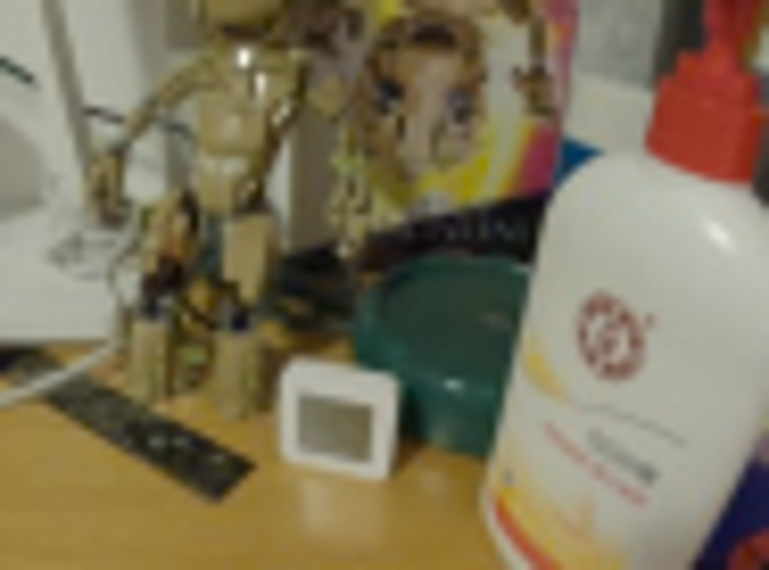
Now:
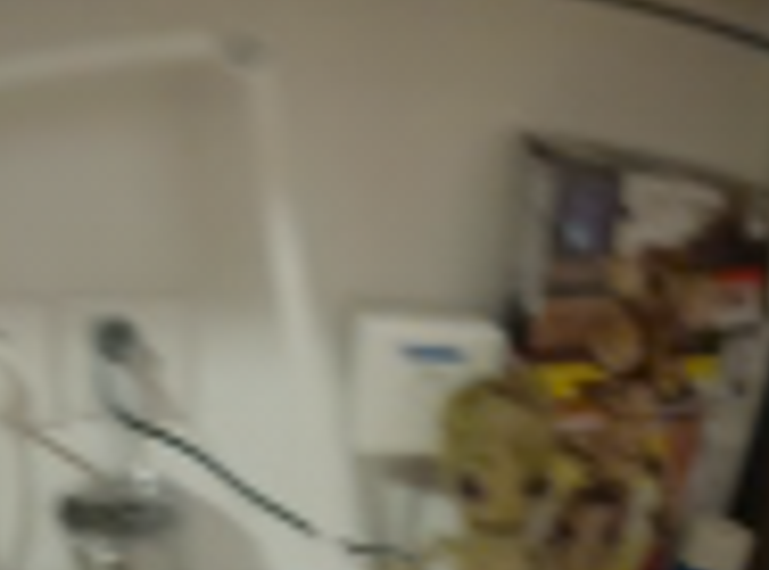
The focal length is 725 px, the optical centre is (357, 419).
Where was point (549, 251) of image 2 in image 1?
out of view
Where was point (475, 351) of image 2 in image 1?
out of view
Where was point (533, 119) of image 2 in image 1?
out of view
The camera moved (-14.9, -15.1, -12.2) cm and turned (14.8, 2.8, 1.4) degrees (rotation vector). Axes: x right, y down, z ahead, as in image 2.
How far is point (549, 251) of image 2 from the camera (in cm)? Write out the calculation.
Match in image 1: out of view, so can't triangulate
Depth ≈ 40.1 cm
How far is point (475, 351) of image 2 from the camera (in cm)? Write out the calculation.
Match in image 1: out of view, so can't triangulate
Depth ≈ 44.1 cm
